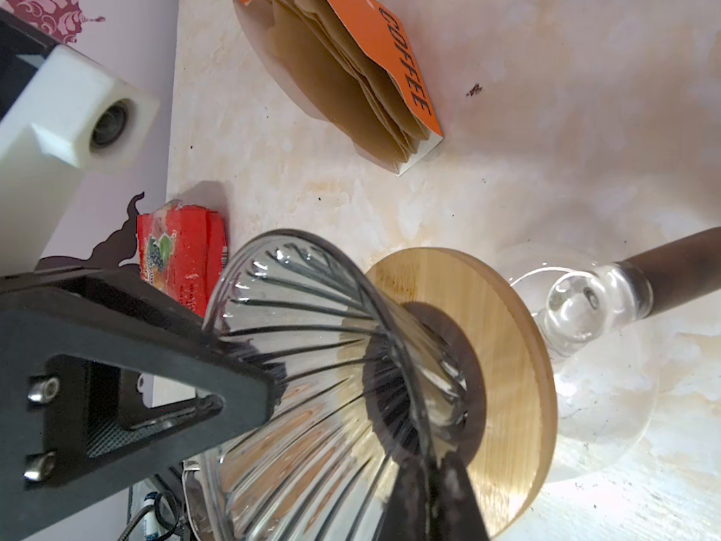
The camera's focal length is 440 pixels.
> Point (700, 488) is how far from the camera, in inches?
Roughly 7.6 inches.
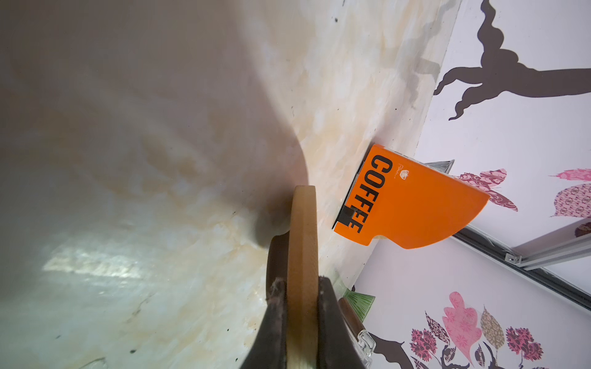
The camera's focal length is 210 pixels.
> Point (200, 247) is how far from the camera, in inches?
Roughly 4.0 inches.
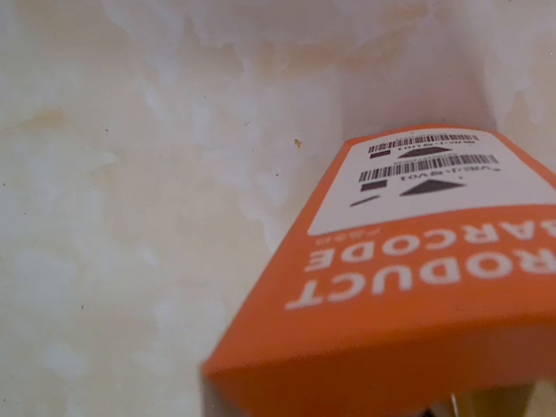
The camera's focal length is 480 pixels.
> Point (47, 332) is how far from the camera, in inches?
Roughly 8.3 inches.
